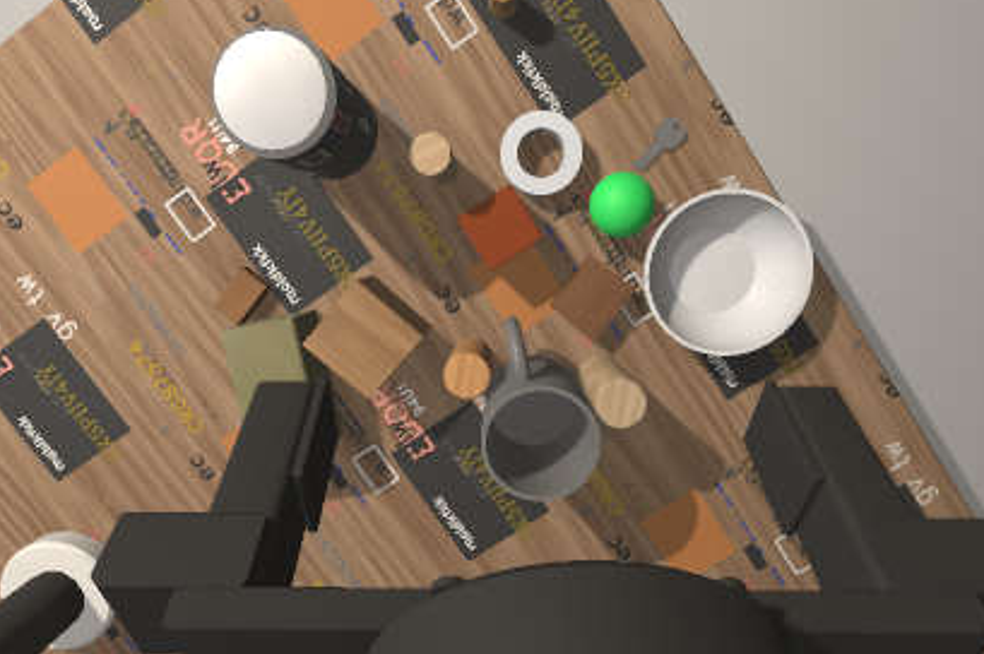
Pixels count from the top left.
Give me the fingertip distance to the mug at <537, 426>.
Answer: 13.7 inches
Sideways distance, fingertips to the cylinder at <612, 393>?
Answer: 2.6 inches right
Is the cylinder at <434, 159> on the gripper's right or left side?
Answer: left
